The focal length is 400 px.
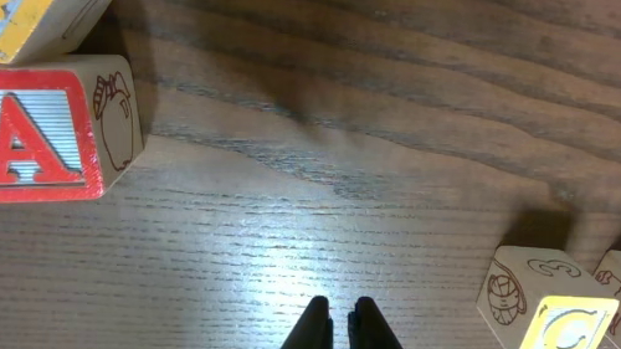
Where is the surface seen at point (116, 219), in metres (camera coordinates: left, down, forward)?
(0.062, 0.014, 0.134)

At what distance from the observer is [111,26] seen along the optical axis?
0.369 feet

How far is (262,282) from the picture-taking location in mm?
148

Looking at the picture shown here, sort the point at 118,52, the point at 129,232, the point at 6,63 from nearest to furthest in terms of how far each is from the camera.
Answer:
1. the point at 6,63
2. the point at 118,52
3. the point at 129,232

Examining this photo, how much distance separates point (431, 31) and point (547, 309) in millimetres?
95

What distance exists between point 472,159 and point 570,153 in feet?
0.122

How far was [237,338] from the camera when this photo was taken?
0.157m

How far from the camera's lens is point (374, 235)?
14.4 cm

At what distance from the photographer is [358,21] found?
4.57 inches

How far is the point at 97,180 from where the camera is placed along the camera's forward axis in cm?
9.7

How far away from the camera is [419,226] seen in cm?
14.4

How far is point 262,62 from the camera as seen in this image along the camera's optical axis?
11.9 centimetres

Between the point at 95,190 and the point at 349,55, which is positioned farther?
the point at 349,55

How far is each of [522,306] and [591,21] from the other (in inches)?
3.73

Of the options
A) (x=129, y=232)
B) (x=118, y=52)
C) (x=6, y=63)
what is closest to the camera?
(x=6, y=63)

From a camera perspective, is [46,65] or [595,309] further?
[595,309]

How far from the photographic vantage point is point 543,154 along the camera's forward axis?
13.6cm

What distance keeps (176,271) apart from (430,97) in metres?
0.104

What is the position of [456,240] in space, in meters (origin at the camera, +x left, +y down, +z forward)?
(-0.055, 0.025, 0.148)

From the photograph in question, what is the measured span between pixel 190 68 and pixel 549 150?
0.122 m

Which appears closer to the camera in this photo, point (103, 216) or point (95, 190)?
point (95, 190)

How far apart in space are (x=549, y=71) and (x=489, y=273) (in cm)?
7.7

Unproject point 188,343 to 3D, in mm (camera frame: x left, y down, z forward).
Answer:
(46, 64, 156)
